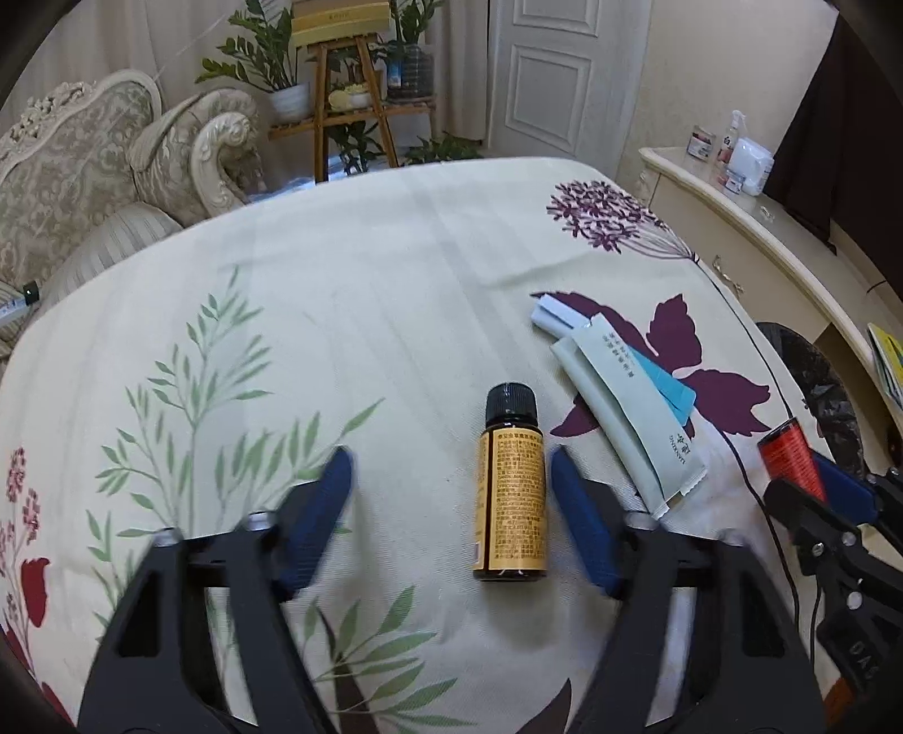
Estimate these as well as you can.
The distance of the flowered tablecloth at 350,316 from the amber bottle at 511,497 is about 4.7 inches.
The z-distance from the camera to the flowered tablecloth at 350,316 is 6.8 inches.
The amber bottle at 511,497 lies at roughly 4.1 inches from the camera.
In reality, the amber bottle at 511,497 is 0.9 inches wide.
